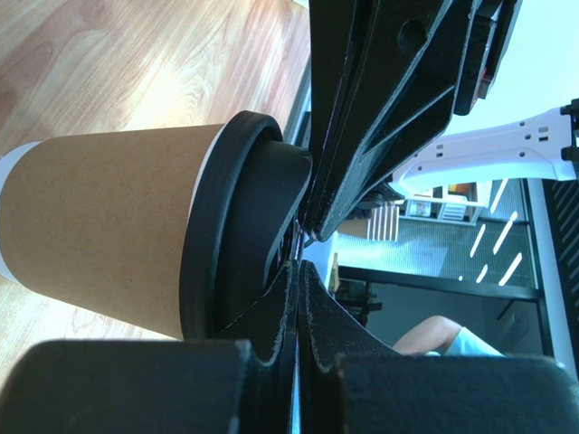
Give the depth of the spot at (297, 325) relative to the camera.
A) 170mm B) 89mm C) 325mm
B
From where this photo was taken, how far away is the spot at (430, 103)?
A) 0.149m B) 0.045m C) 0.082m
A
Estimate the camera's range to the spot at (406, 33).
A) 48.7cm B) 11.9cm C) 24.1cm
B
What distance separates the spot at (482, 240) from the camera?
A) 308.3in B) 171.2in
B
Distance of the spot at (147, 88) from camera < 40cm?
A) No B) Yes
B
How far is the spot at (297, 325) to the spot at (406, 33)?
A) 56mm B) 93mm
B
